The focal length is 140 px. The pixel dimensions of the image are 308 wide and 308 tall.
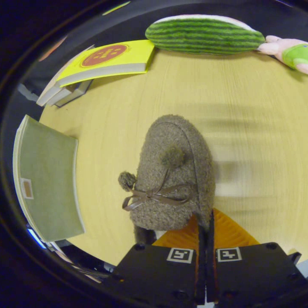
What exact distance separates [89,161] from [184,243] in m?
0.259

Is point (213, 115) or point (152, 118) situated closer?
point (213, 115)

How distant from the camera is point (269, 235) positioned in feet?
0.409

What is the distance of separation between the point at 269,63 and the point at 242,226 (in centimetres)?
45.6

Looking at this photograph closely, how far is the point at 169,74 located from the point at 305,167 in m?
0.360

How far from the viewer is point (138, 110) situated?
0.257 meters

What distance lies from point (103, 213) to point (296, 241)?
0.384m

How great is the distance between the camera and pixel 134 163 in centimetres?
23.2

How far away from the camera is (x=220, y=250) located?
0.055 metres

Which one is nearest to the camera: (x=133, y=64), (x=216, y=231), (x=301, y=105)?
(x=216, y=231)

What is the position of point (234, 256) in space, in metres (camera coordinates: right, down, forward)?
(0.036, 0.067, 0.045)

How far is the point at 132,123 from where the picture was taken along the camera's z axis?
253 mm

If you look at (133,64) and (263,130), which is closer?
(263,130)

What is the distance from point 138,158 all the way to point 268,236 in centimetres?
26.9

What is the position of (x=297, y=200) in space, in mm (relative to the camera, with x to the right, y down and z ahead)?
(226, 96, 121)

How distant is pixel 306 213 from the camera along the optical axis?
103 millimetres

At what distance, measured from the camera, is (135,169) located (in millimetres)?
229

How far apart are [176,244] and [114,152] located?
0.689 ft

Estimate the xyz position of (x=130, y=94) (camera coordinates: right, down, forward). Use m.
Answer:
(-0.061, -0.144, 0.278)

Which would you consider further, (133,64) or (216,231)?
(133,64)

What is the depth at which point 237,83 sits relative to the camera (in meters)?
0.208

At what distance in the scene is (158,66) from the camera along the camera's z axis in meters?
0.286

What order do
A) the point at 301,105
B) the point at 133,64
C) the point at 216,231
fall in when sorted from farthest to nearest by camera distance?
the point at 133,64
the point at 301,105
the point at 216,231
